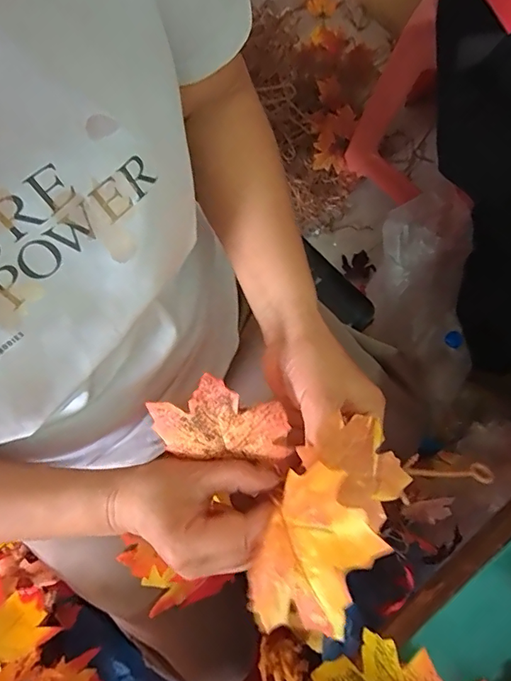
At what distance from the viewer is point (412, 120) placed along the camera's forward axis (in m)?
1.172

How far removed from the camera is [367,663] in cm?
29.6

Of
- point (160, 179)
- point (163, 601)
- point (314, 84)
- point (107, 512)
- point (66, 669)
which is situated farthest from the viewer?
point (314, 84)

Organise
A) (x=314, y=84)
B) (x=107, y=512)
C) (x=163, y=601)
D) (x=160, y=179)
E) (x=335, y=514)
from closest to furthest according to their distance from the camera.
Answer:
(x=335, y=514), (x=160, y=179), (x=107, y=512), (x=163, y=601), (x=314, y=84)

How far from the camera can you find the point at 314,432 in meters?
0.302

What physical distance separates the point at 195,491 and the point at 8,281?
170mm

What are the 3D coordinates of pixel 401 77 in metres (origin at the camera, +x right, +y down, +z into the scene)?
(0.263, -0.475, 0.839)

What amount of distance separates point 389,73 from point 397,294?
423 millimetres

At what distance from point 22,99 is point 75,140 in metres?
0.031

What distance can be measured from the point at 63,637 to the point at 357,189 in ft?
3.583

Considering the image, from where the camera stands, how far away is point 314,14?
134.2cm

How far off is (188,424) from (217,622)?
0.340m

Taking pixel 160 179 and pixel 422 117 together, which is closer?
pixel 160 179

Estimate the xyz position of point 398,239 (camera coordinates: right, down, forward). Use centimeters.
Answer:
(24.3, -17.1, 78.8)

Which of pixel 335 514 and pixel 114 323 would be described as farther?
pixel 114 323

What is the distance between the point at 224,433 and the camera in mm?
313

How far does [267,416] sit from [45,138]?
199mm

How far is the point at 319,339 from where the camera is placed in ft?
1.047

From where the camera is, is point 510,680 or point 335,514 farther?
point 510,680

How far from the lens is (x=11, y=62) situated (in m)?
0.197

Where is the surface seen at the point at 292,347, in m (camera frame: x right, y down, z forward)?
(0.026, 0.005, 0.320)

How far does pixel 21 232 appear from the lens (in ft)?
0.791

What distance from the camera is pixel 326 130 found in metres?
1.107
